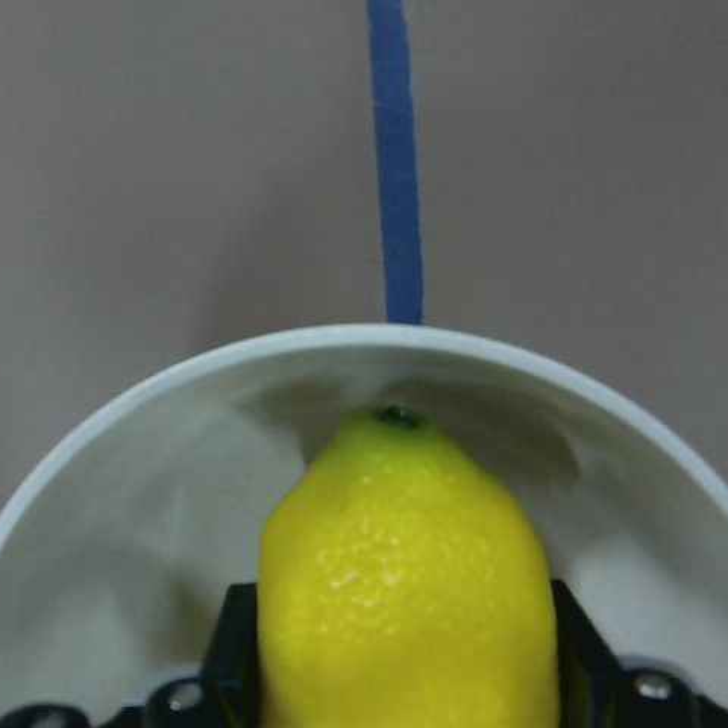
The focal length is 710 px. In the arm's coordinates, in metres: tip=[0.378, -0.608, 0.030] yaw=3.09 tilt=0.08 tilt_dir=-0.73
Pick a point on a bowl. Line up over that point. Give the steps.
Bowl: pixel (108, 560)
Spot straight below the gripper: (394, 617)
Offset right in the image ≈ -0.064 m
Offset up in the image ≈ 0.016 m
Image right, in the arm's axes = (cos(yaw), sin(yaw)) = (cos(3.09), sin(3.09)) = (-0.999, 0.052)
Image up, in the arm's axes = (-sin(yaw), cos(yaw)) = (-0.052, -0.999)
Move = offset right * image right + offset up * image up = -0.064 * (-0.999, 0.052) + 0.016 * (-0.052, -0.999) = (0.063, -0.019) m
Target = tip + move = (0.378, -0.608) + (0.063, -0.019) = (0.441, -0.627) m
Length of the move = sqrt(0.063^2 + (-0.019)^2) = 0.066 m
Lined up already (within 0.02 m)? 0.066 >= 0.02, so no
